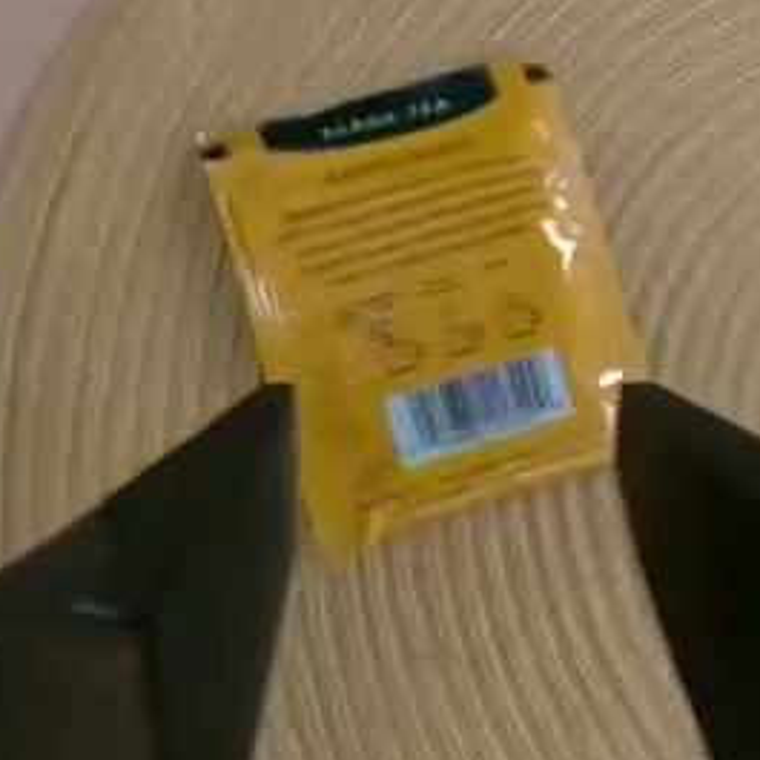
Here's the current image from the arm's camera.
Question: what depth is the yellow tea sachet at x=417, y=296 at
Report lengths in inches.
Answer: 6.4

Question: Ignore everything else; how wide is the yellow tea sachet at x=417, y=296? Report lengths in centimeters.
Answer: 6.6

